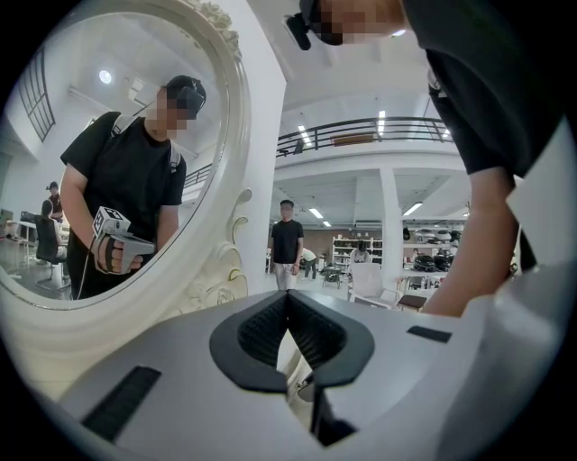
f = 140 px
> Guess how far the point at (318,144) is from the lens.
Depth: 275.0 cm.
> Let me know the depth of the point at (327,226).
Looks like 525.8 cm.
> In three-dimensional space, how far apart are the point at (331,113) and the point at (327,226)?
That's roughly 381.6 cm.
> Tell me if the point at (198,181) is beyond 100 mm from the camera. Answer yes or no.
Yes.
